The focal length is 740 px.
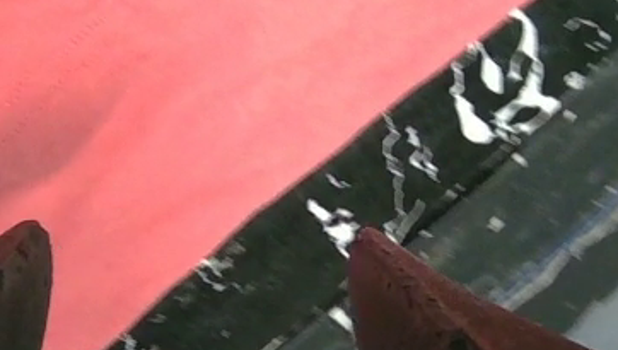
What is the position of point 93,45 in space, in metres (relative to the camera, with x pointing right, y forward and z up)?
(-0.058, 0.192, 0.035)

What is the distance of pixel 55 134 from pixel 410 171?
0.444 ft

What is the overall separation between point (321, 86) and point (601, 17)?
125 millimetres

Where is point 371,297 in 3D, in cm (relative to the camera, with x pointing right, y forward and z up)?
(1.0, 13.2, -2.1)

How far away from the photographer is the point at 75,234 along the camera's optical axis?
21.5 cm

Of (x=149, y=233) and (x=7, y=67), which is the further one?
(x=149, y=233)

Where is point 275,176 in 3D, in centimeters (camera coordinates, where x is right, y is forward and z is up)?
(-1.1, 24.1, 0.0)

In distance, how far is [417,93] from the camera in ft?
0.871

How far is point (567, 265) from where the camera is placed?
0.356 metres

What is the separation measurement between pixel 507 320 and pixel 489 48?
0.617ft

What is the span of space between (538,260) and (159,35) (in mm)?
216

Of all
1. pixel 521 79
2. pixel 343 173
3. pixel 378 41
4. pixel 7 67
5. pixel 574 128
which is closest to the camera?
pixel 7 67

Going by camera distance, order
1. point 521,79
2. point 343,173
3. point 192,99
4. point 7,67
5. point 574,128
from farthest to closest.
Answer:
point 574,128 → point 521,79 → point 343,173 → point 192,99 → point 7,67

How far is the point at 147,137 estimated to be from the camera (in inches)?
8.41

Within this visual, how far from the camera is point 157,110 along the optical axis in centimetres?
21.2

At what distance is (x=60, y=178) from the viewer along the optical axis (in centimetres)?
20.7

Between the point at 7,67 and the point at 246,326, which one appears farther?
the point at 246,326

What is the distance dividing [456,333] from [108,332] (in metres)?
0.166

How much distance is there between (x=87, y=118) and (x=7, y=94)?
2.4 cm

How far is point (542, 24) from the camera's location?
27.8cm

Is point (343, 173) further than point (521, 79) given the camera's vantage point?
No

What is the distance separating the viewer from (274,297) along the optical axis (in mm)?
278

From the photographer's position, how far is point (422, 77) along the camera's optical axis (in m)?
0.246
